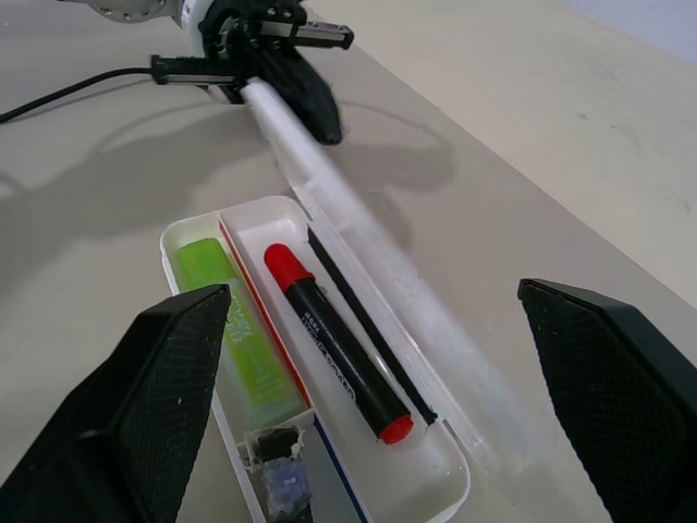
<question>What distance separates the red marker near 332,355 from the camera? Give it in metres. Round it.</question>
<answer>~0.21 metres</answer>
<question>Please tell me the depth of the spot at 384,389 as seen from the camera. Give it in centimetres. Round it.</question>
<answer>~20 centimetres</answer>
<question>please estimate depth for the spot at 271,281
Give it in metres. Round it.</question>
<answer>~0.25 metres</answer>
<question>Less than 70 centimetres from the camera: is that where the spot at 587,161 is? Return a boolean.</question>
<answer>True</answer>
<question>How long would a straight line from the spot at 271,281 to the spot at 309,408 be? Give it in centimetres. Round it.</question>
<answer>~8 centimetres</answer>
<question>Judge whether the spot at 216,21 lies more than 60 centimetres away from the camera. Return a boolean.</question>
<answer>False</answer>
